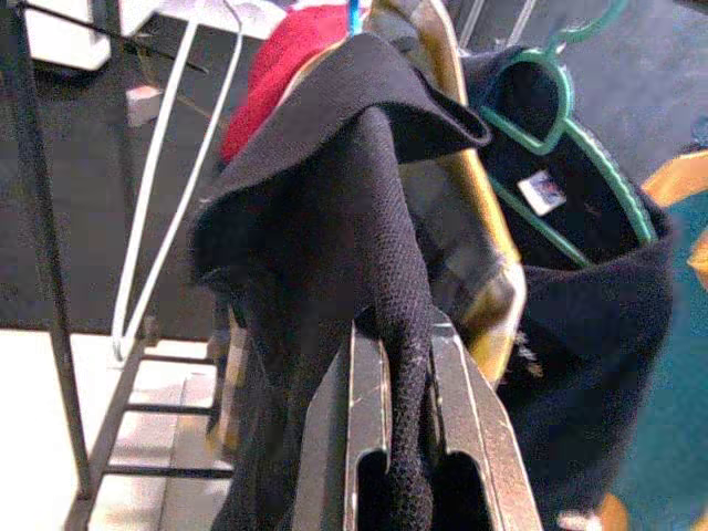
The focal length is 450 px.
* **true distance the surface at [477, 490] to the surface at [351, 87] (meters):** 0.124
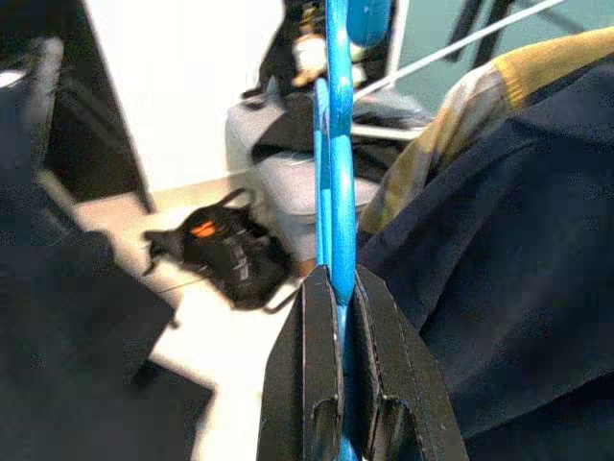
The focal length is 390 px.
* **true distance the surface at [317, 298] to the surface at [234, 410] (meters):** 0.882
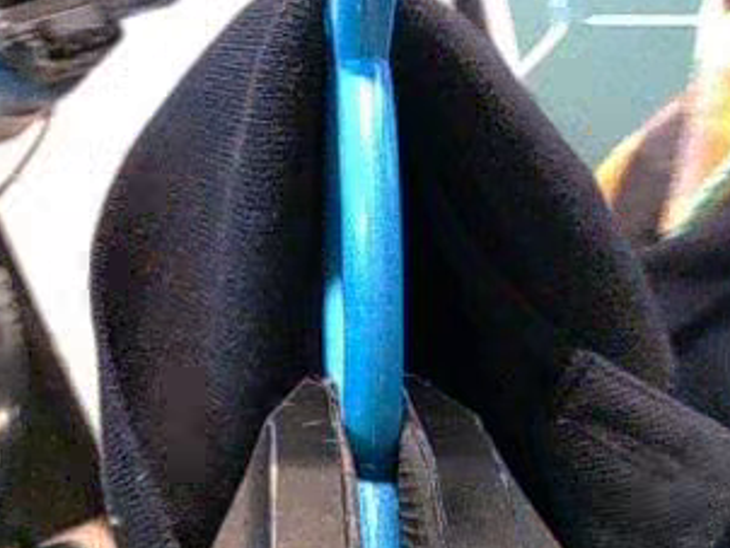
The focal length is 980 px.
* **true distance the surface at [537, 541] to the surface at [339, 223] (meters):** 0.036
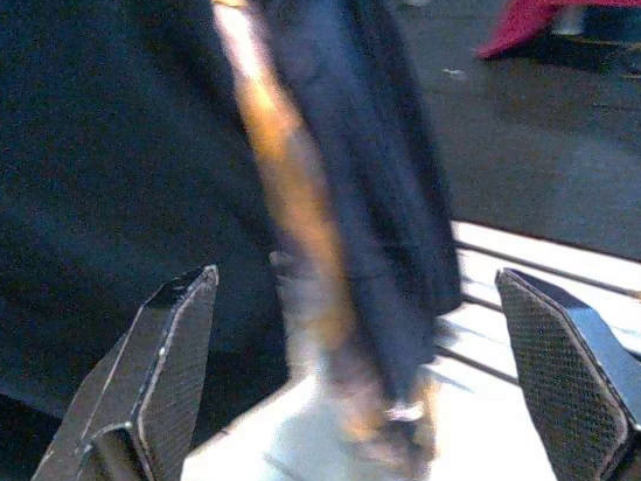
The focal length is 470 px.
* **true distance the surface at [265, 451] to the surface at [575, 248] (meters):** 0.721
